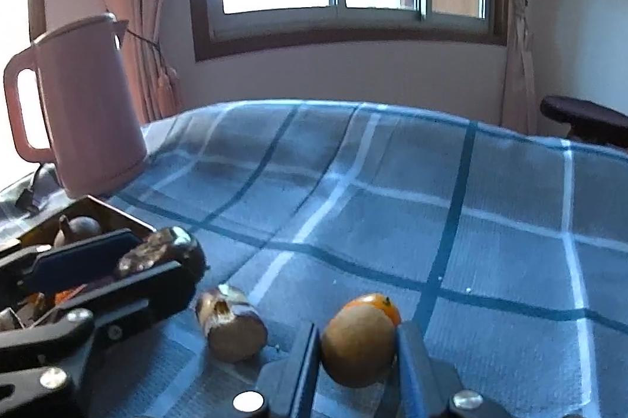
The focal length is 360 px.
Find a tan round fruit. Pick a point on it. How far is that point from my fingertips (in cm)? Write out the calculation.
Where the fingertips would meet: at (357, 340), depth ≈ 12.9 cm
Tan round fruit: at (357, 344), depth ≈ 11.2 cm
Forward = object depth - fingertip depth = 11.2 - 12.9 = -1.7 cm
Right of the fingertips ≈ 0.0 cm
Down from the fingertips ≈ -0.4 cm
Straight-line distance = sqrt(forward^2 + right^2 + down^2) = sqrt((-1.7)^2 + 0.0^2 + (-0.4)^2) = 1.7 cm
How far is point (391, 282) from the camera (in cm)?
23.6
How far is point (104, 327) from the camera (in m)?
0.086
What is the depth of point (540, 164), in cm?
30.7
